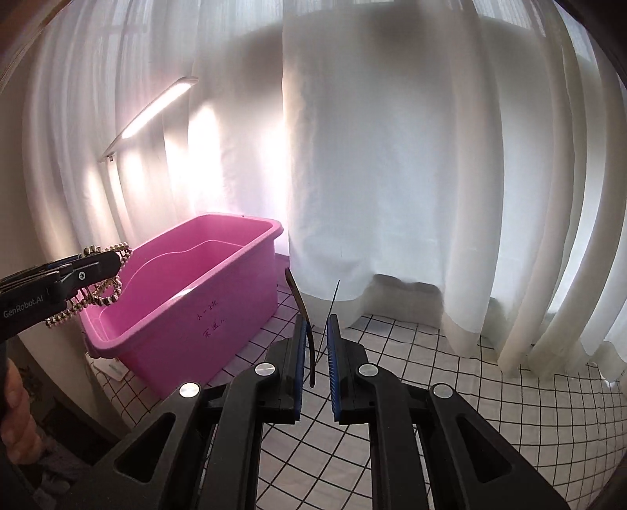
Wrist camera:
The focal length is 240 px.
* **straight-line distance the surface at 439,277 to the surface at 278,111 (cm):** 41
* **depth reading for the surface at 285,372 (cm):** 8
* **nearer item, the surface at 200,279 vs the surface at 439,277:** surface at 200,279
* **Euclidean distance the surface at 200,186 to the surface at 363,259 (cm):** 38
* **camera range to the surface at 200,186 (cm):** 47
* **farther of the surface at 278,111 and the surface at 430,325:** surface at 430,325
